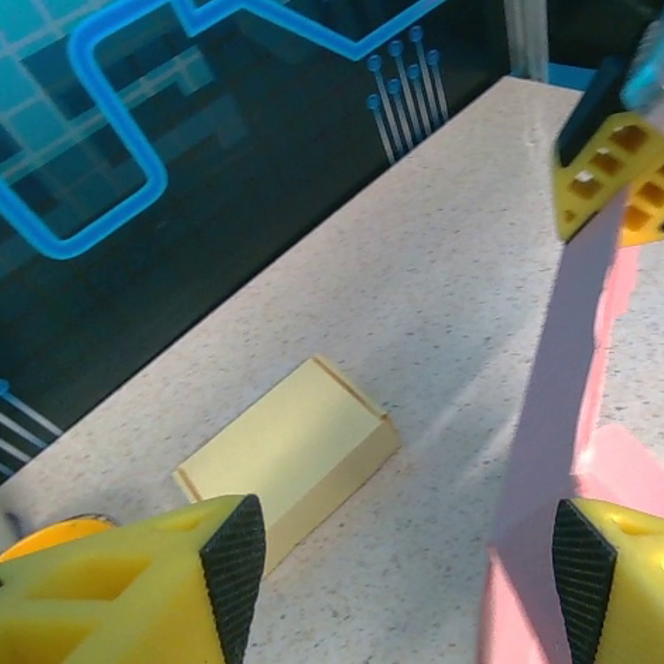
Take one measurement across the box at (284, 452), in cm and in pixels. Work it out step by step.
Physical span: about 11.1 cm
Edge pixels: (246, 411), (337, 508)
Span in pixels = sqrt((337 - 246)^2 + (508 - 411)^2) = 133 px
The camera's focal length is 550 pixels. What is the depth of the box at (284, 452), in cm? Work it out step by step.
Distance from the camera = focal length * physical span / span in pixels = 550 * 11.1 / 133 = 45.9 cm
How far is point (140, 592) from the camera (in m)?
0.061
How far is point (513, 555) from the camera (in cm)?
11.9
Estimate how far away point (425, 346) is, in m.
0.516
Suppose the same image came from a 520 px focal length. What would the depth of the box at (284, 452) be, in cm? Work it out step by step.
Distance from the camera = focal length * physical span / span in pixels = 520 * 11.1 / 133 = 43.4 cm
